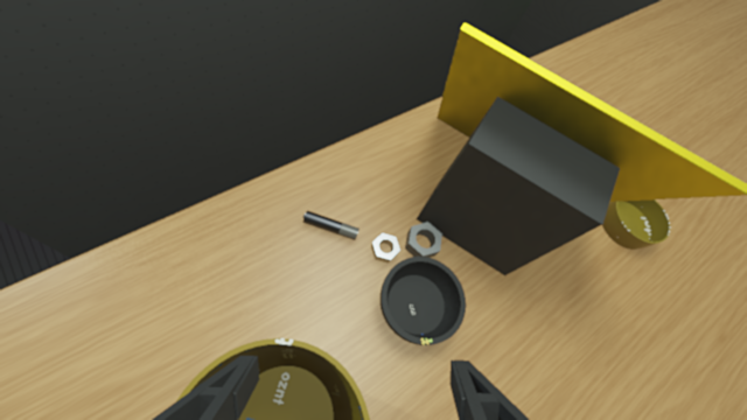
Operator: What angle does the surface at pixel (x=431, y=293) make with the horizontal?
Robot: 0 deg
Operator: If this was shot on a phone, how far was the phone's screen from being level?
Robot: 27 deg
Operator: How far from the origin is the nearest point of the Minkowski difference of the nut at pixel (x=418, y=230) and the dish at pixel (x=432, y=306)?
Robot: 0.5 centimeters
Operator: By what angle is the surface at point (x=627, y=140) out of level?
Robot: 60 deg
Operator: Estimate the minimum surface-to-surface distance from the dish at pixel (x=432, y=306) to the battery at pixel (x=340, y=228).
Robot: 3.8 centimeters
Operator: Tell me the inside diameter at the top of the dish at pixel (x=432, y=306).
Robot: 5.5 centimeters
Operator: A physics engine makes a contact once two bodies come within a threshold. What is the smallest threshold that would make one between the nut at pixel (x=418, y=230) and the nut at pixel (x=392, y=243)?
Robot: 0.8 centimeters
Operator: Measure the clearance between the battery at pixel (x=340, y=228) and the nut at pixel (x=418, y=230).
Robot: 4.0 centimeters
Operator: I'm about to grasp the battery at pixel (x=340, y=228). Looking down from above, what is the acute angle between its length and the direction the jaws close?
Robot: 15 deg
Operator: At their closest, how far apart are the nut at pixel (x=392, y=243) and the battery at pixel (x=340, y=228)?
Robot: 1.3 centimeters
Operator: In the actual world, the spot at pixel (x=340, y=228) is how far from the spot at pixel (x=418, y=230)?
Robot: 6.2 centimeters
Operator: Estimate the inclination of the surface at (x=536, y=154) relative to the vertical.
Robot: 90 deg
